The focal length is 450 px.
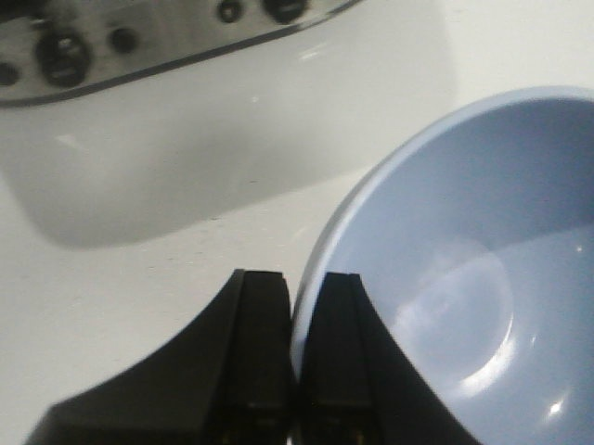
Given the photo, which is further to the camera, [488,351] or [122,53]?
[122,53]

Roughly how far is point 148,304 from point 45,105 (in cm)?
13.6

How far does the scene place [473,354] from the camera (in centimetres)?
15.7

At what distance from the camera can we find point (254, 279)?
0.112 meters

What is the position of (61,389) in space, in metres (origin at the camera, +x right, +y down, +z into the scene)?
(-0.133, 0.106, 0.259)

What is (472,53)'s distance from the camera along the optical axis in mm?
299

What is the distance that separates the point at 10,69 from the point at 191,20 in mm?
91

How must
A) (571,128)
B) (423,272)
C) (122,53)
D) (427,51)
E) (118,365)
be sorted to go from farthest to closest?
(427,51)
(118,365)
(122,53)
(423,272)
(571,128)

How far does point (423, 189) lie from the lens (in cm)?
13.3

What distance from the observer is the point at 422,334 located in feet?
0.503

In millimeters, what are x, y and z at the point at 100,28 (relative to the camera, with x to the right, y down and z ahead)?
(-95, -84, 221)

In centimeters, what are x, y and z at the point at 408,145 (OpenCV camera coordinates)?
(3.0, -1.5, 12.2)

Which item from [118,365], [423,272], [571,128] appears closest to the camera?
[571,128]

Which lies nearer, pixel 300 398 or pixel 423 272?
pixel 300 398

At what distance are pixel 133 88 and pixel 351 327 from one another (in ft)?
0.788

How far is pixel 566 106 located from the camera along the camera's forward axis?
119 millimetres

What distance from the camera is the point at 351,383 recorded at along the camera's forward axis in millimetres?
76

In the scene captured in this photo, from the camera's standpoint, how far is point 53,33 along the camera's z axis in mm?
215

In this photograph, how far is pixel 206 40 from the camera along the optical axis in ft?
0.815

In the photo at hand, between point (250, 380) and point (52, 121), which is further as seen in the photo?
point (52, 121)

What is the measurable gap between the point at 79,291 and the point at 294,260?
126 millimetres

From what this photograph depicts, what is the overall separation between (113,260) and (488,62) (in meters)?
0.266

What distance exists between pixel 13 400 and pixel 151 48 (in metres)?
0.210
